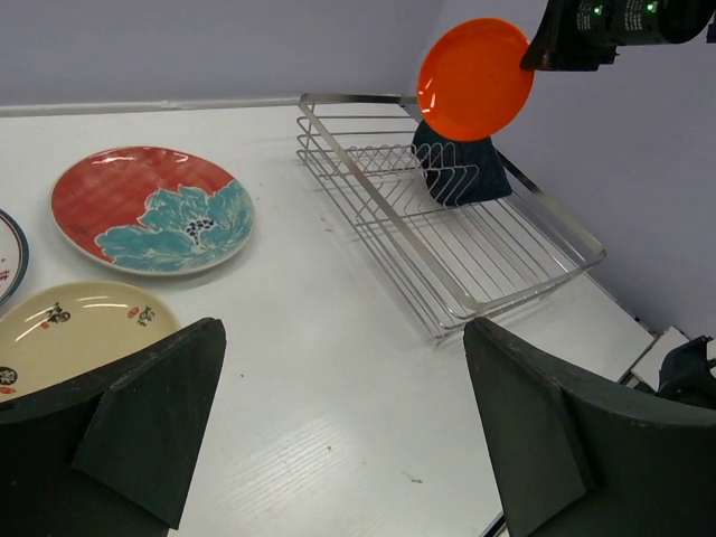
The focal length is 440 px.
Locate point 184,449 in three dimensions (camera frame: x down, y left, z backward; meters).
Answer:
(0.047, 0.048, -0.117)

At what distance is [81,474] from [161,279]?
0.425 m

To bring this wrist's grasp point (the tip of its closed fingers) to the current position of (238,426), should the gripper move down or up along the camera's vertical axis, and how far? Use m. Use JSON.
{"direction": "down", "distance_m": 0.120}

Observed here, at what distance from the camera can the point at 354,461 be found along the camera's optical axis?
40.8 cm

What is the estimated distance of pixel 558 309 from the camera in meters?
0.676

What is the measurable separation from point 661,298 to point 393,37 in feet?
2.320

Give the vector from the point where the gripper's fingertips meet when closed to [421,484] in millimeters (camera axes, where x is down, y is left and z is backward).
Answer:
(184, -63, -265)

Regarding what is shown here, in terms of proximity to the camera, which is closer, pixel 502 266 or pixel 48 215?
pixel 48 215

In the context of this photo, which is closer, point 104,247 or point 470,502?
point 470,502

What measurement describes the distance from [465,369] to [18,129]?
0.629 metres

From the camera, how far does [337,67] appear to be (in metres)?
0.867

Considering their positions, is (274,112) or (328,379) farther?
(274,112)

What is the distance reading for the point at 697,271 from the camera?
2.278 ft

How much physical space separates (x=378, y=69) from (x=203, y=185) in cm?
54.8

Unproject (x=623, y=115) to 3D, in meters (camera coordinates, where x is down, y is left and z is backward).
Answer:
(-0.262, -0.432, -0.713)

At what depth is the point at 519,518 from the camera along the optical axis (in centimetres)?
10.1

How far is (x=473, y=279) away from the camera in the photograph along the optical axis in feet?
2.144

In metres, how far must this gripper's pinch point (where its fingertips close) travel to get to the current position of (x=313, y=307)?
0.368

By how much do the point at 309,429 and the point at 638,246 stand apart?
2.149ft

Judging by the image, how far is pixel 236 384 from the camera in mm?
418

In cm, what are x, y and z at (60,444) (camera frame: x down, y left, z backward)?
(2.8, 4.9, -7.0)

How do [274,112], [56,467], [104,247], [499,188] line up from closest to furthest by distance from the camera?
[56,467] < [104,247] < [499,188] < [274,112]

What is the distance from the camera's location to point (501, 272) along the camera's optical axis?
689 millimetres

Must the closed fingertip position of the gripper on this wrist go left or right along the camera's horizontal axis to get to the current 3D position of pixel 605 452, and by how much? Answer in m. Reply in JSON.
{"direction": "right", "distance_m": 0.042}

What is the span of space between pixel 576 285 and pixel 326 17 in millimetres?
638

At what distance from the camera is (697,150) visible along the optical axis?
653 mm

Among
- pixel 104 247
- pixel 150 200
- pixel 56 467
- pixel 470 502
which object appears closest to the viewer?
pixel 56 467
